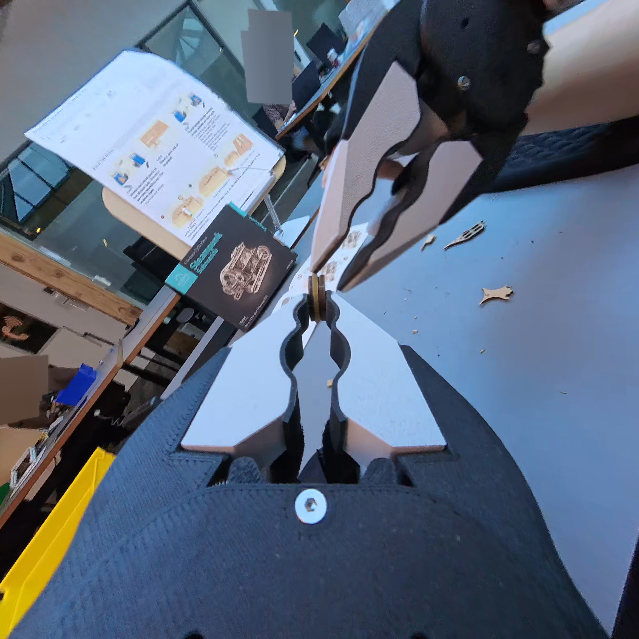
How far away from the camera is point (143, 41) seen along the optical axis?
331.7cm

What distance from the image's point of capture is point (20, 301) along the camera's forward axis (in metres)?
3.374

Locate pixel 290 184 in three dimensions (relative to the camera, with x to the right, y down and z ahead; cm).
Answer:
(-45.3, -209.3, 416.9)

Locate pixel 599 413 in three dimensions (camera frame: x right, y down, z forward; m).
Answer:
(0.168, 0.057, 0.161)

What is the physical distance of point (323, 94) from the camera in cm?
200.9

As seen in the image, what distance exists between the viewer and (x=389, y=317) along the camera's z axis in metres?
0.317

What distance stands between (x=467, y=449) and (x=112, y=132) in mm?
733

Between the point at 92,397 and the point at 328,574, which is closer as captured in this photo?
the point at 328,574

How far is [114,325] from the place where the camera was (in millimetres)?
3937

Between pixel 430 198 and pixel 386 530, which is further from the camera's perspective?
pixel 430 198

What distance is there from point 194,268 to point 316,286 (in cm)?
43.0

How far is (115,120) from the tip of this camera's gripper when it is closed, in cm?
64.9

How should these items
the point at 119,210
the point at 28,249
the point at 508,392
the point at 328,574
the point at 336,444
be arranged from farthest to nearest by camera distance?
1. the point at 28,249
2. the point at 119,210
3. the point at 508,392
4. the point at 336,444
5. the point at 328,574

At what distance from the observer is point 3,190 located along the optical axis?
288.3 centimetres

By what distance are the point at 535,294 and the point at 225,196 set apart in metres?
0.565

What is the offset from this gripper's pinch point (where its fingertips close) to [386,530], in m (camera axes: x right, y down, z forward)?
(0.012, 0.051, -0.106)

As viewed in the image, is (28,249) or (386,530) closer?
(386,530)

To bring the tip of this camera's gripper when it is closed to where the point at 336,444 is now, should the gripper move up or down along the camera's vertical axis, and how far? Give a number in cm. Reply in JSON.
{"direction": "down", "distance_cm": 5.0}

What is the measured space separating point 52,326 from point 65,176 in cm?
191.8

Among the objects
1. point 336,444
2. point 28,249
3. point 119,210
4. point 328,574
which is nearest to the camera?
point 328,574

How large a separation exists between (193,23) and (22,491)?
5374 millimetres

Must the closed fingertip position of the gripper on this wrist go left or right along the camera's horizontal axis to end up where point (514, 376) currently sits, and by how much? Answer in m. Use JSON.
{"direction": "right", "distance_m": 0.147}

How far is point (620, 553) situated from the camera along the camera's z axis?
0.429 ft

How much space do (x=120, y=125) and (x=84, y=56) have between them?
13.821 feet

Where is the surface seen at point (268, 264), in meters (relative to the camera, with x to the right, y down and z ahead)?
(-0.104, -0.112, 0.544)

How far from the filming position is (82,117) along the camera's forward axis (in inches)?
20.48

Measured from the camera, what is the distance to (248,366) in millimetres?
87
